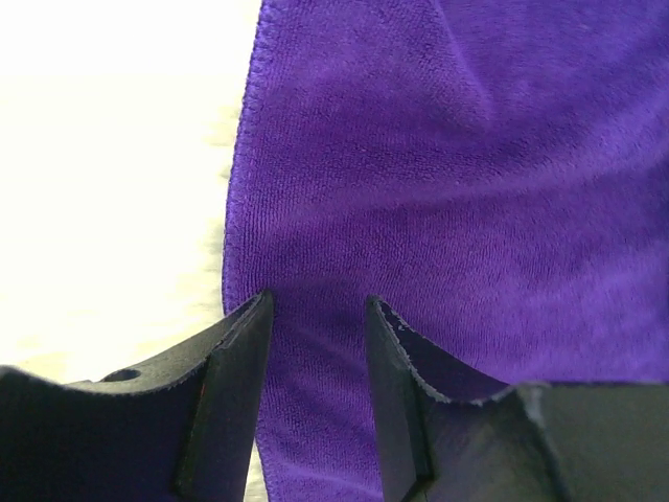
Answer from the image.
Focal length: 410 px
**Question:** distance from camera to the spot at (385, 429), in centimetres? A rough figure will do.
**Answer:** About 9 cm.

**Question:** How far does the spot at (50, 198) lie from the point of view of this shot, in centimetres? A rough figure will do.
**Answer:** I'd say 13 cm.

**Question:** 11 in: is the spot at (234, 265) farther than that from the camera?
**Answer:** no

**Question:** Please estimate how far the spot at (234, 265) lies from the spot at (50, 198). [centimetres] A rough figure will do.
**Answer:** The distance is about 6 cm.

